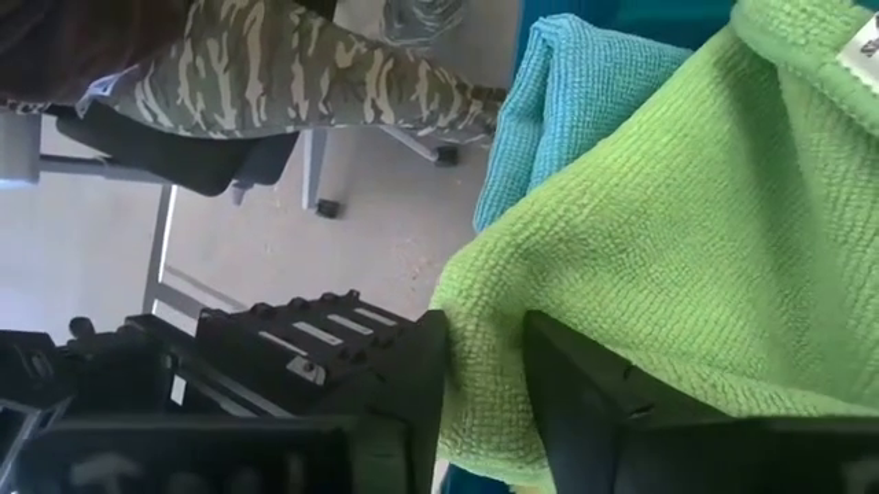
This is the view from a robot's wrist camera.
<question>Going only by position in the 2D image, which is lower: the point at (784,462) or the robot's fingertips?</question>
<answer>the point at (784,462)</answer>
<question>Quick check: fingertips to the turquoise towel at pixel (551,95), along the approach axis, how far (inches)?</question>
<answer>about 1.9 in</answer>
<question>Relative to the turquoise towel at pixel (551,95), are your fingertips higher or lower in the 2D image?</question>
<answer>lower</answer>
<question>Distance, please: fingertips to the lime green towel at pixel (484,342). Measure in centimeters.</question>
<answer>about 0.8 cm</answer>
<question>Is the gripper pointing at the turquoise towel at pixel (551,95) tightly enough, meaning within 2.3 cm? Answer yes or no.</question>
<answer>no</answer>
